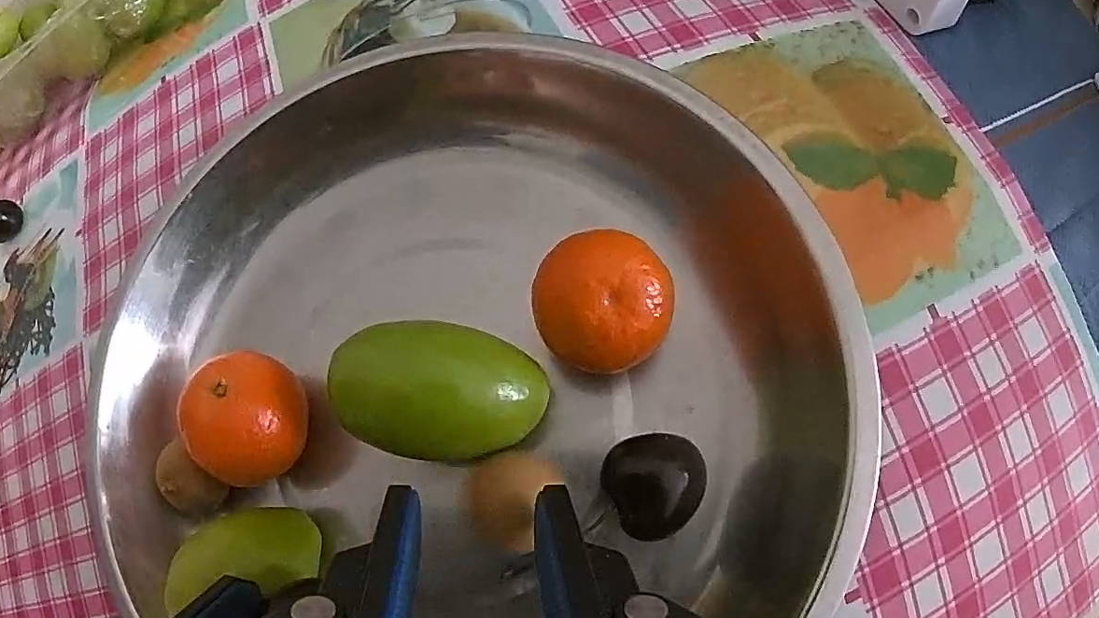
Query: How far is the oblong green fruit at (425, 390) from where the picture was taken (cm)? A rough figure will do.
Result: 14 cm or so.
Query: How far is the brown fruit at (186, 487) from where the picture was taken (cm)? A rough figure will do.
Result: 16 cm or so.
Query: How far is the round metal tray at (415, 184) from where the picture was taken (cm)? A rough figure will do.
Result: 19 cm or so.
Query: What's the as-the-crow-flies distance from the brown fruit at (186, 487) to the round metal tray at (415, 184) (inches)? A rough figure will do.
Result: They're about 5 in apart.
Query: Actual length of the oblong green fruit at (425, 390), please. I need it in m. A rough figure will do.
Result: I'd put the oblong green fruit at (425, 390) at 0.06 m.
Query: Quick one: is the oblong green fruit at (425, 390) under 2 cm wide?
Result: no
